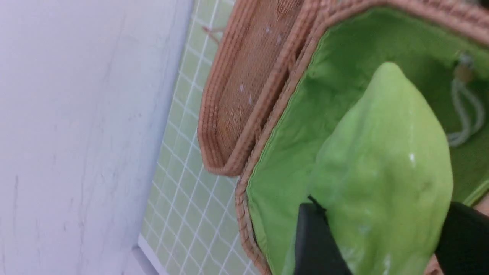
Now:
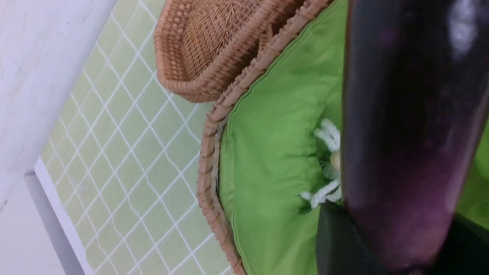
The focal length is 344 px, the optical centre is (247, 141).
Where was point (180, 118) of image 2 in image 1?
[231, 185]
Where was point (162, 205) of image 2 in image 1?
[235, 253]
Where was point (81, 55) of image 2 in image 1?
[153, 152]
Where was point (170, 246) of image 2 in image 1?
out of view
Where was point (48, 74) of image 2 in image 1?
[135, 172]
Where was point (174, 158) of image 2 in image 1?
[234, 215]
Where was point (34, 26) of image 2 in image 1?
[119, 143]
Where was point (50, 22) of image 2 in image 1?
[129, 137]
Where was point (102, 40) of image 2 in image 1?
[165, 137]
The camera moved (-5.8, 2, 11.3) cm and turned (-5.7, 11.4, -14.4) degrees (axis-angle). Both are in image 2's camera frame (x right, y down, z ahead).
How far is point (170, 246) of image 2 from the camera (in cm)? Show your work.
Same point in image 1: out of view, so can't triangulate
Depth: about 40.0 cm
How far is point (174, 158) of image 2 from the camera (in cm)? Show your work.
Same point in image 1: (234, 215)
Lens distortion: small
With the camera's turn undone = (234, 215) rotated by (5.7, -11.4, 14.4) degrees = (151, 168)
Shift in x = 151 - 174 = -23 px
Pixels from centre = 151 - 247 = -96 px
Depth = (focal length * move right - pixels from centre * move ahead) / shift = (344 * (-5.8) - (-96) * 11.3) / (-23) = (-1995.2 - (-1084.8)) / (-23) = -910.4 / (-23) = 39.6 cm
